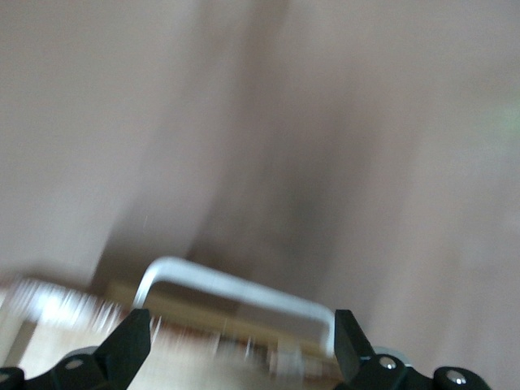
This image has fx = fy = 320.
<question>does the handle at (244, 293) fall within 100 millimetres of gripper tips
(Y/N)</question>
<answer>N</answer>
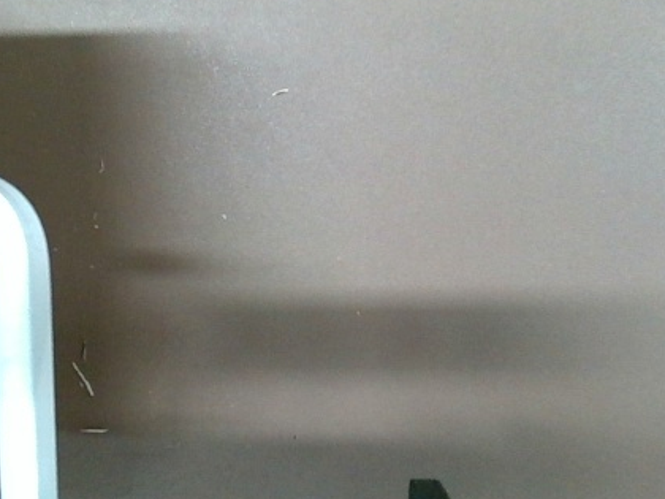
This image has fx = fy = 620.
<question>does the white handle at (18, 398) fall within 130 millimetres of gripper tips
(Y/N)</question>
<answer>Y</answer>
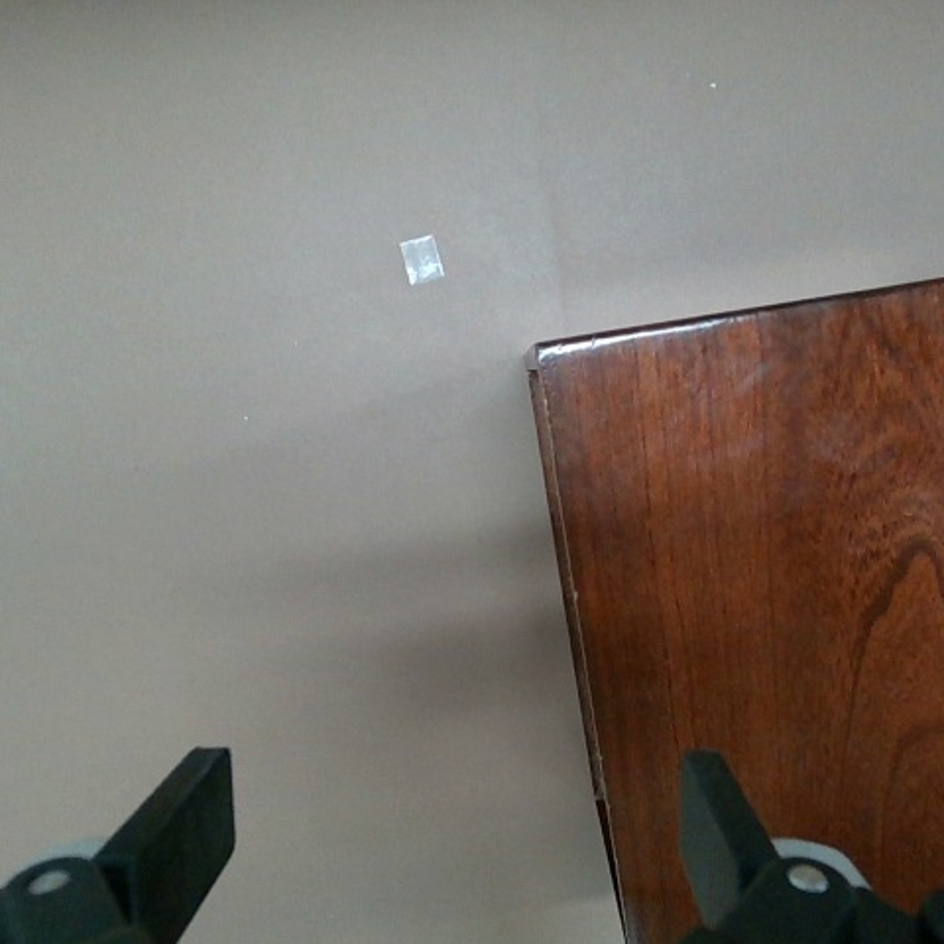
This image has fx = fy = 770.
<question>does the box at (854, 592) fall within 100 millimetres of gripper tips
(Y/N)</question>
<answer>N</answer>
